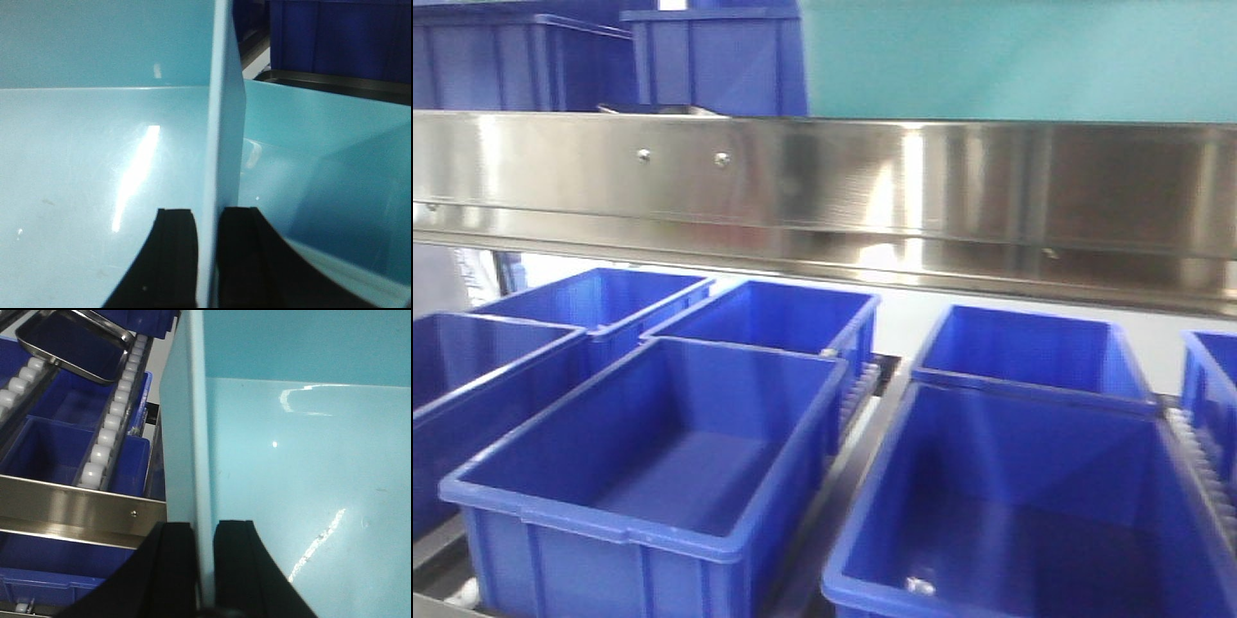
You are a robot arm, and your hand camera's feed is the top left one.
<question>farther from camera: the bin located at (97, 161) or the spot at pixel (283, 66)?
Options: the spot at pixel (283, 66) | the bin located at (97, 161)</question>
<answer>the spot at pixel (283, 66)</answer>
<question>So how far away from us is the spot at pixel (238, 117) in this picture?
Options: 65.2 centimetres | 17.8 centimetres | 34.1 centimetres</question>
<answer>17.8 centimetres</answer>
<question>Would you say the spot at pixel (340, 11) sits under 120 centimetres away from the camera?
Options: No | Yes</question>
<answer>Yes</answer>
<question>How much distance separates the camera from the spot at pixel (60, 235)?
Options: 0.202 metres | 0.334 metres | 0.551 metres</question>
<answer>0.202 metres</answer>
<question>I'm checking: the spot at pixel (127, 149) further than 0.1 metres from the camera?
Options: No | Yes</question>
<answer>Yes</answer>
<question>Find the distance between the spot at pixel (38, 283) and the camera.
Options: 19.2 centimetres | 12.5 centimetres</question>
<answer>19.2 centimetres</answer>
